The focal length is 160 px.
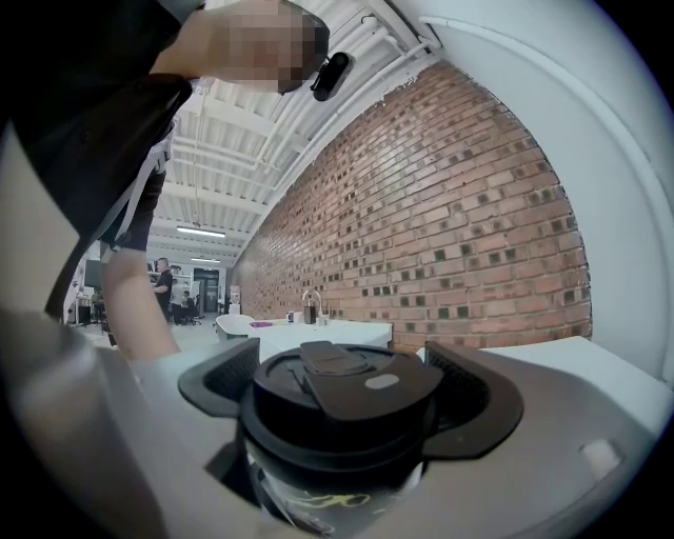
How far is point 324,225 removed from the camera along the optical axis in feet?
4.128

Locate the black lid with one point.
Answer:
[338,410]

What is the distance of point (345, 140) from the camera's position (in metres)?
1.184

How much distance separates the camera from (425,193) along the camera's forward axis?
2.190ft

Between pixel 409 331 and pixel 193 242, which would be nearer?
pixel 409 331

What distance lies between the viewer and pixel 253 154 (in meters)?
1.818

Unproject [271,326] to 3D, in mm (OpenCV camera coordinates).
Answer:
(-476, 425, 999)

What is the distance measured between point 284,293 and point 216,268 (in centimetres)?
366.3

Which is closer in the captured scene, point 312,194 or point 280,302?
point 312,194

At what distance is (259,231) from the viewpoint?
300.4 cm

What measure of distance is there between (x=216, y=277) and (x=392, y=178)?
4.977 metres

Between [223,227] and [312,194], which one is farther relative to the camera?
[223,227]

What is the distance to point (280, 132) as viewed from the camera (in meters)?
1.410

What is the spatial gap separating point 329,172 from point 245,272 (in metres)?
3.536

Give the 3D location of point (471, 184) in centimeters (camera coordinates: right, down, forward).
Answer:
(54.2, -33.3, 51.2)

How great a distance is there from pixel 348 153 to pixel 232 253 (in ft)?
14.052

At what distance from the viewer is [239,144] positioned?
5.309ft

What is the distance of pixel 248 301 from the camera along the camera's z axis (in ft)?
10.755
